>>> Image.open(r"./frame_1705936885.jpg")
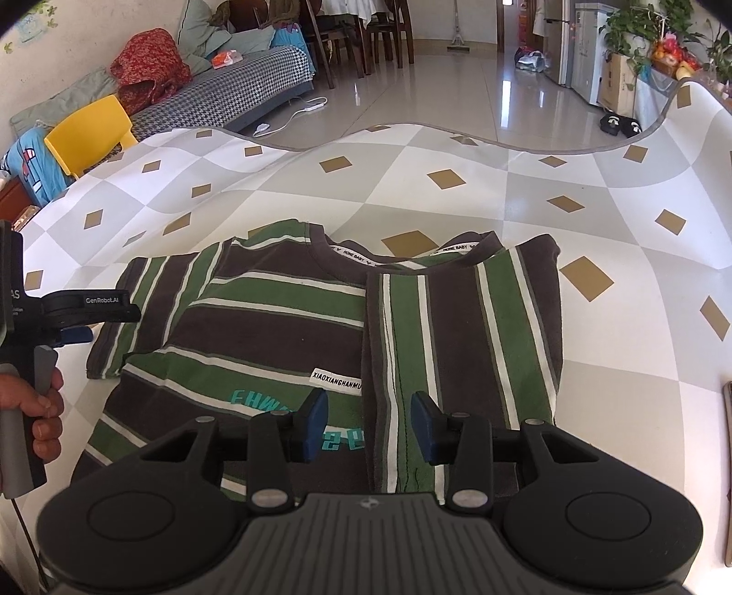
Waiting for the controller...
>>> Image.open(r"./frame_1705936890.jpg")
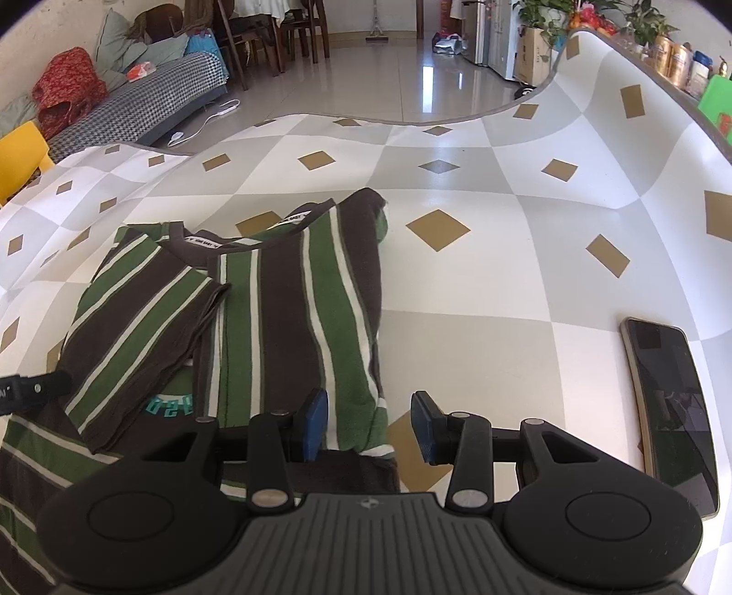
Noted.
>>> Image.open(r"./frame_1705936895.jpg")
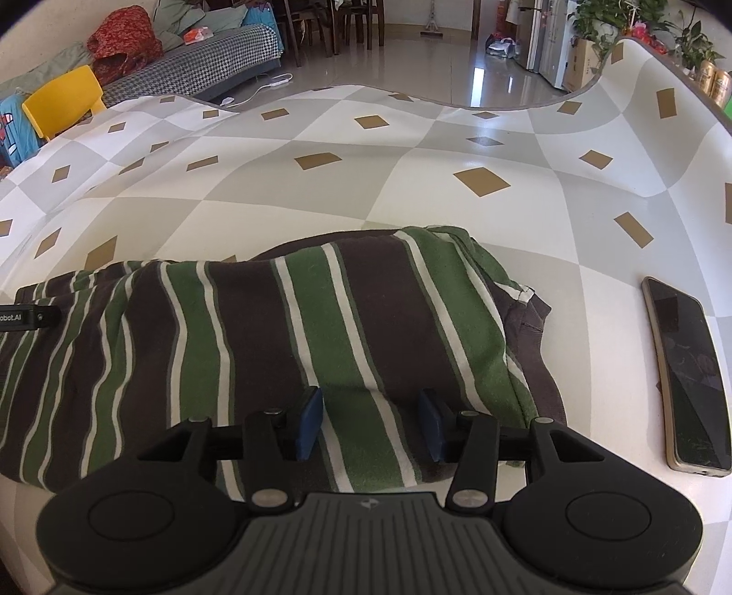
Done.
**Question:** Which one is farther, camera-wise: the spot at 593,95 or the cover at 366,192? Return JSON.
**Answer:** {"result": "spot at 593,95"}

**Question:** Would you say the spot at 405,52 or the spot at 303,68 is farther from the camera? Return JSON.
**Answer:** {"result": "spot at 405,52"}

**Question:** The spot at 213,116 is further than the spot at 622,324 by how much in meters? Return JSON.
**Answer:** {"result_m": 0.511}

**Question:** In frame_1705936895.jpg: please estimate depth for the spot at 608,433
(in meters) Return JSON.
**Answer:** {"result_m": 0.151}

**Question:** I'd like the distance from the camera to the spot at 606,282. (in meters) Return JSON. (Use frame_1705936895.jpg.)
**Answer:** {"result_m": 0.219}

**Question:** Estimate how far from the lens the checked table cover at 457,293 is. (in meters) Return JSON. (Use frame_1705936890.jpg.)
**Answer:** {"result_m": 0.246}

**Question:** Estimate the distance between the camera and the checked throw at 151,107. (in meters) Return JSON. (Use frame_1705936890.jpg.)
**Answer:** {"result_m": 1.090}

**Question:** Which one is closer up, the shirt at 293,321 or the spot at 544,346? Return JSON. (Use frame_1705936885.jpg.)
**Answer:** {"result": "spot at 544,346"}

